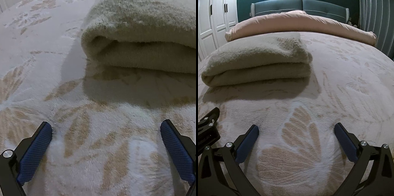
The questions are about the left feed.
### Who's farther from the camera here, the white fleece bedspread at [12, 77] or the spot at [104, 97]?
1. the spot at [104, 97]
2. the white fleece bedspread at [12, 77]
2

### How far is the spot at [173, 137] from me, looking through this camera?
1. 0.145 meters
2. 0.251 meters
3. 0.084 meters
3

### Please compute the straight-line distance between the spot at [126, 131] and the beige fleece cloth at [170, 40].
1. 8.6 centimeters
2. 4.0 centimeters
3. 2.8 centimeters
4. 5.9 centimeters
1

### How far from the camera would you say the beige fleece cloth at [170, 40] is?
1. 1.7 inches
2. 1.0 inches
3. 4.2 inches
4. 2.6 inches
3

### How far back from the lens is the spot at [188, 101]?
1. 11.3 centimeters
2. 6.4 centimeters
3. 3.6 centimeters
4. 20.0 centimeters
1

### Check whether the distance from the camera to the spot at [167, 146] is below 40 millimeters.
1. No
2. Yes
1

